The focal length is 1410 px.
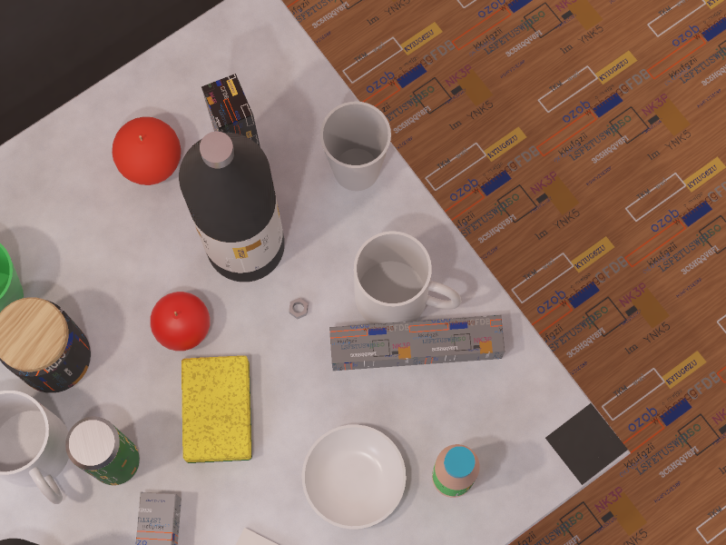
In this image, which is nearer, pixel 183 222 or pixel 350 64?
pixel 183 222

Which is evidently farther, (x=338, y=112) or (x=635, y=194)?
(x=635, y=194)

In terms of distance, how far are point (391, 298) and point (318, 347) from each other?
0.319 feet

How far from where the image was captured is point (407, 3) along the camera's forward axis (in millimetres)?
2395

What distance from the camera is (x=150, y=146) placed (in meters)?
1.534

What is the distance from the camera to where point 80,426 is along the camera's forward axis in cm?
138.9

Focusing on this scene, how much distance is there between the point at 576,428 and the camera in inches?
59.78

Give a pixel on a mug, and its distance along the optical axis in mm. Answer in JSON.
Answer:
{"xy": [27, 443], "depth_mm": 1515}

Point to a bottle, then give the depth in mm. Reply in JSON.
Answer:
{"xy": [233, 205], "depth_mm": 1329}

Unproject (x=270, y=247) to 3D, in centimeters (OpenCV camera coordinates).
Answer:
(-9.7, -2.6, 149.1)

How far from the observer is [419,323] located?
1513 mm

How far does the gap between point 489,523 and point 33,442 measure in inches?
19.47

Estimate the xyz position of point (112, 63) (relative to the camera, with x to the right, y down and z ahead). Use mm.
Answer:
(-346, -290, 1958)

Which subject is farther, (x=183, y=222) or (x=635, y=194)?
(x=635, y=194)

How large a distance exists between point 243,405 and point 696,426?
961 mm

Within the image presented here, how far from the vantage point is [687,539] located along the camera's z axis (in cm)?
215.9

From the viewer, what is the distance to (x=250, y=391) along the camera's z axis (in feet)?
5.014

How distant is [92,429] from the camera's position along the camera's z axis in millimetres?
1388

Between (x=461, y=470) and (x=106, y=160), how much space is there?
0.547 meters
